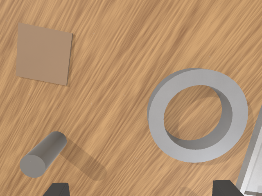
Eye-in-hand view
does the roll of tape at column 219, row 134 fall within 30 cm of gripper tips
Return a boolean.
True
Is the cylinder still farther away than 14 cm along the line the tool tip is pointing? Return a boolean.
False
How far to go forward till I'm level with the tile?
11 cm
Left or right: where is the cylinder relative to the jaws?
Left
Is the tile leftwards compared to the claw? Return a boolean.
True
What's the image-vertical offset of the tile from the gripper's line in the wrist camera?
Up: 9 cm
